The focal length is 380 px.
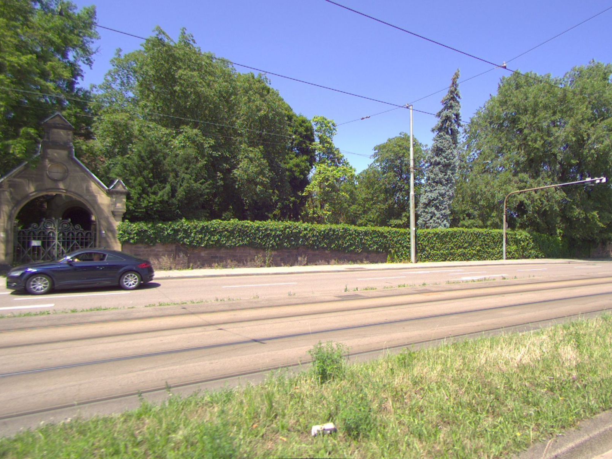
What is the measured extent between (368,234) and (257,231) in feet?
25.5

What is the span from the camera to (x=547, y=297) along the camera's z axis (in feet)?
34.3

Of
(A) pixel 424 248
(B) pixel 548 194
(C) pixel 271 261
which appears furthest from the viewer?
(B) pixel 548 194

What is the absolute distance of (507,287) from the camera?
1282 cm

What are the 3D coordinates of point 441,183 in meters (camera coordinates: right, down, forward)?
(10.90, -3.53, 30.14)

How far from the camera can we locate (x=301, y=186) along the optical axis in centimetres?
4145

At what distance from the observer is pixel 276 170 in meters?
28.4

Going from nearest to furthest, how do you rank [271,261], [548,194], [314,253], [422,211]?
1. [271,261]
2. [314,253]
3. [422,211]
4. [548,194]

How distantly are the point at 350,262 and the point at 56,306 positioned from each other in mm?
16151

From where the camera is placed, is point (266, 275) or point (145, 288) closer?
point (145, 288)

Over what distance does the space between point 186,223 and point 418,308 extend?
13446 millimetres

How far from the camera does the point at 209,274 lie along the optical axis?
16.2 m

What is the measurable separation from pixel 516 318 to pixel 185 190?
622 inches

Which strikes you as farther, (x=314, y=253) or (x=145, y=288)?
(x=314, y=253)

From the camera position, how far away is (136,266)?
41.6 feet

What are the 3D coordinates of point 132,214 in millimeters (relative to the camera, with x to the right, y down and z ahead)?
(-8406, -713, 18421)

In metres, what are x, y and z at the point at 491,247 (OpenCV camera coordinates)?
(15.41, 1.45, 30.96)

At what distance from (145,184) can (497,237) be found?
27380mm

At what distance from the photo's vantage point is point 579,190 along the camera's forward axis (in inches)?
1337

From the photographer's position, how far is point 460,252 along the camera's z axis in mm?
29075

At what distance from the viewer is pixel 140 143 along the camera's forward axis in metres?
18.3

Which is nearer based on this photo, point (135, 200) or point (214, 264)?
point (135, 200)

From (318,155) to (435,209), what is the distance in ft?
59.6
